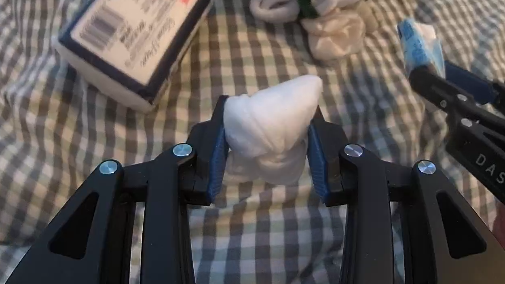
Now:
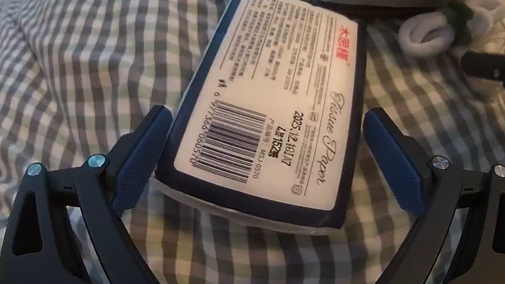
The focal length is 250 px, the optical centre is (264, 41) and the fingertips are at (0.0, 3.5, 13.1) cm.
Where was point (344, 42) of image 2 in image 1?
out of view
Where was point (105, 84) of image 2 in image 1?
[49, 8]
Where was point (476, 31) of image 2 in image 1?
[318, 8]
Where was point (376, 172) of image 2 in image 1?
[198, 90]
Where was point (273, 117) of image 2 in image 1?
[128, 20]
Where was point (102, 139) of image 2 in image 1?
[40, 44]
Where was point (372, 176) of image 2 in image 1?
[195, 92]
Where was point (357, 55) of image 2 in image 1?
[196, 3]
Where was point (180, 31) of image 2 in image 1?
out of view
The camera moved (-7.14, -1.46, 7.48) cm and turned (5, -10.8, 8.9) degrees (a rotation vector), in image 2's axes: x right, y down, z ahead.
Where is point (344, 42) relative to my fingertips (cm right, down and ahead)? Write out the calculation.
Same point in image 1: out of view, so can't triangulate
Depth ~ 12.8 cm
Right of the camera = (x - centre x) * depth / focal length = (344 - 264) * 12.8 / 250 = 4.1 cm
Down from the camera = (y - centre y) * depth / focal length = (42 - 41) * 12.8 / 250 = 0.1 cm
From the fingertips = (right, down, depth) - fingertips = (4.1, 0.1, 12.8) - (0.0, 3.5, 13.1) = (4.1, -3.4, -0.3) cm
Between the fingers? no
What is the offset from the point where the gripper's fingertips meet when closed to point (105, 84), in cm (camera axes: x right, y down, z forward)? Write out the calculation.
Same point in image 1: (49, 8)
Lens distortion: too large to triangulate
Depth ~ 14.2 cm
Right of the camera ~ -10.8 cm
Down from the camera ~ 2.9 cm
From the fingertips = (right, down, depth) - fingertips = (-10.8, 2.9, 14.2) - (0.0, 3.5, 13.1) = (-10.8, -0.6, 1.1) cm
Between the fingers? no
